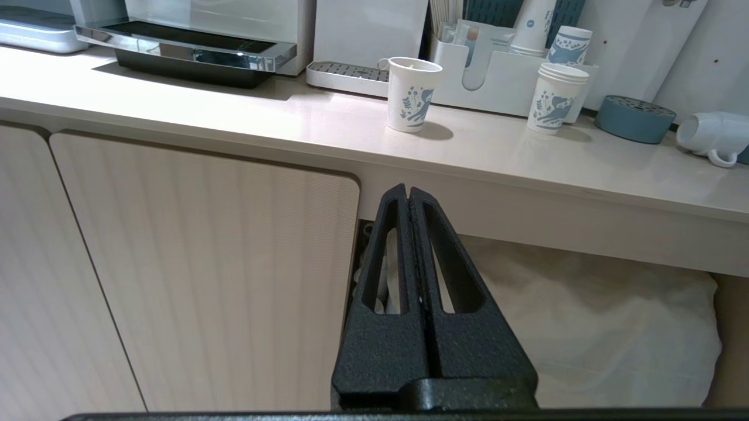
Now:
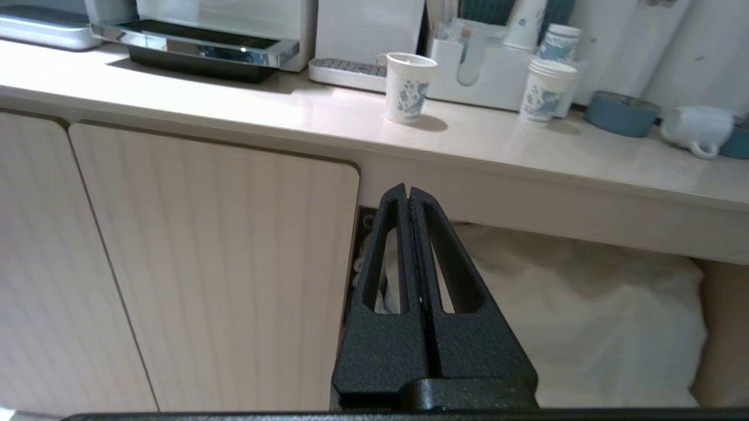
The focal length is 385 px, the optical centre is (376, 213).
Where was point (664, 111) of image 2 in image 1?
[680, 117]
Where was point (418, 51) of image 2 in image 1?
[421, 54]
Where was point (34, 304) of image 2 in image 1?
[20, 319]
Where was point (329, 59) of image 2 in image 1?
[327, 62]
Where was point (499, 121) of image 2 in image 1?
[506, 128]
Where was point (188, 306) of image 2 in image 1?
[180, 321]
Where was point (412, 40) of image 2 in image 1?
[414, 42]
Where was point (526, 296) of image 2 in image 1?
[533, 308]
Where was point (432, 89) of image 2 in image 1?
[436, 94]
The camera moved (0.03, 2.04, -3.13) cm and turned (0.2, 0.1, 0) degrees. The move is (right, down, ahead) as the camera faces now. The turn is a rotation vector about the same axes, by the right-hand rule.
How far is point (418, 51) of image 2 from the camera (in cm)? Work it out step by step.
Same point in image 1: (421, 54)
Lens distortion: small
With the camera's turn undone = (421, 54) rotated by (-0.2, -0.1, 0) degrees = (420, 56)
Shift in y = 56 − 51 = 5 px, too small to triangulate
Estimated depth ≈ 73.2 cm
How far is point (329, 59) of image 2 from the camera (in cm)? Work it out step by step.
Same point in image 1: (327, 62)
Lens distortion: small
With the camera's turn undone = (327, 62) rotated by (-0.2, -0.1, 0) degrees = (326, 64)
Shift in y = 64 − 59 = 5 px, too small to triangulate
Estimated depth ≈ 73.8 cm
